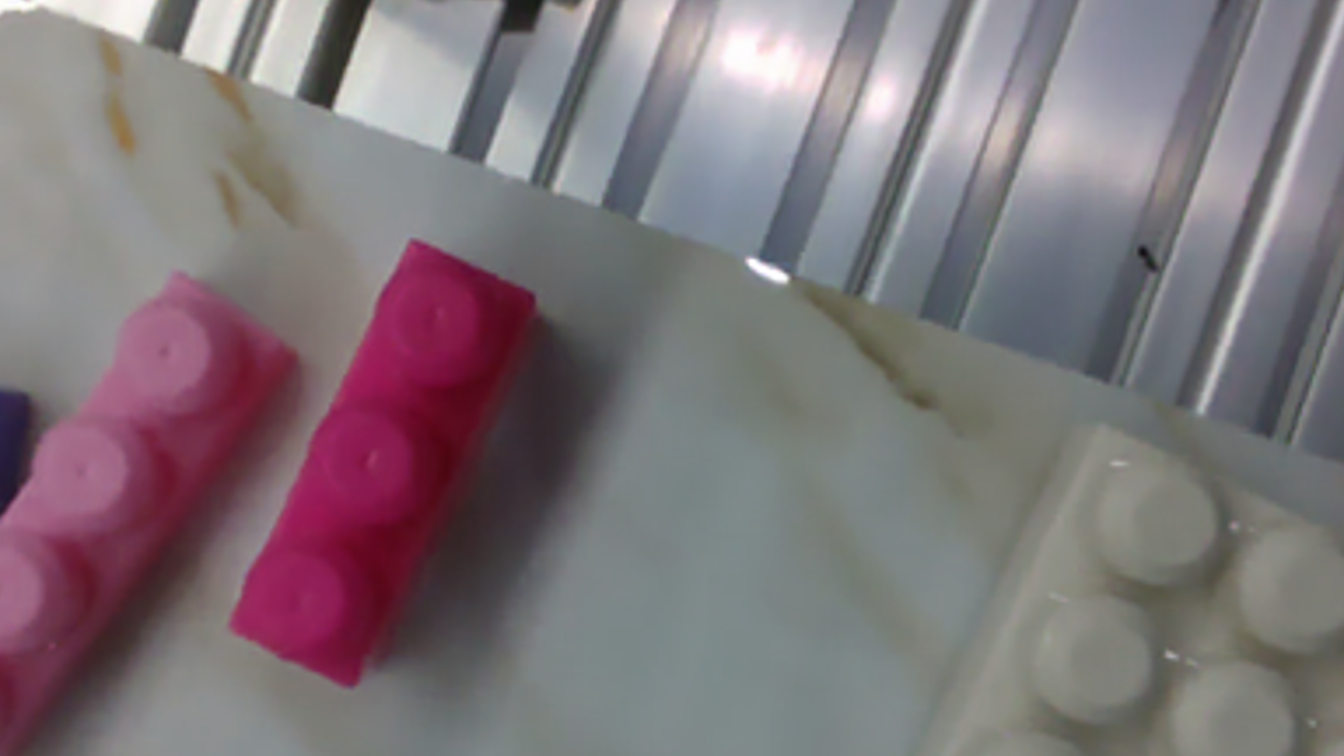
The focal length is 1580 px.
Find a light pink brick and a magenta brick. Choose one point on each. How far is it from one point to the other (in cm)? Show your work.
Light pink brick: pixel (85, 533), depth ≈ 35.4 cm
Magenta brick: pixel (379, 463), depth ≈ 32.2 cm
Offset in the image plane ≈ 7.0 cm
Depth offset = 35.4 - 32.2 = 3.2 cm
Distance = sqrt(offset in the image plane^2 + depth offset^2) = sqrt(7.0^2 + 3.2^2) = 7.7 cm
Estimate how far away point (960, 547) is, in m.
0.37
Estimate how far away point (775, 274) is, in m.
0.37
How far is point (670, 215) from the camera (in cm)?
37.9
